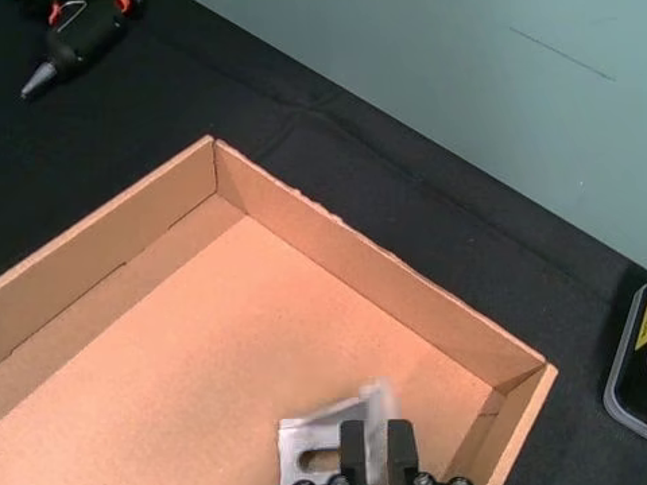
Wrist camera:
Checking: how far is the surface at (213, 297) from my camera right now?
Around 26.4cm.
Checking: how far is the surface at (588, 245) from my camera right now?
Around 31.8cm.
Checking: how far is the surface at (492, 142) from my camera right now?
Around 64.7cm.
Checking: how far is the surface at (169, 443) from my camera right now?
Around 22.1cm.
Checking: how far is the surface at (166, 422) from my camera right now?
Around 22.6cm.
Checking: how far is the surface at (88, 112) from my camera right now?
Around 32.7cm.
